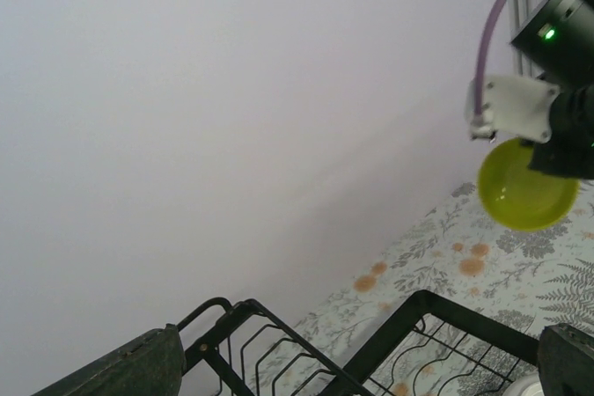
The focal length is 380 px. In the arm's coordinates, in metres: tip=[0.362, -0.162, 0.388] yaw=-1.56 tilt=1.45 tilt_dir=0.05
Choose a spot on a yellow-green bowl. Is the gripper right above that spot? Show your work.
Yellow-green bowl: at (526, 197)
Where the gripper would land: below the image
Gap right in the image ≈ 0.142 m
Gap up in the image ≈ 0.316 m
Image right, in the arm's axes = (cos(yaw), sin(yaw)) = (cos(-1.56), sin(-1.56)) = (0.011, -1.000)
Image up, in the arm's axes = (-sin(yaw), cos(yaw)) = (1.000, 0.011)
Move = gap right × image right + gap up × image up = 0.142 × (0.011, -1.000) + 0.316 × (1.000, 0.011) = (0.318, -0.139) m
New position = tip + move = (0.362, -0.162) + (0.318, -0.139) = (0.680, -0.301) m
Distance to move = √(0.318² + (-0.139)²) = 0.347 m
Lined up (within 0.02 m)? 0.347 ≥ 0.02, so no
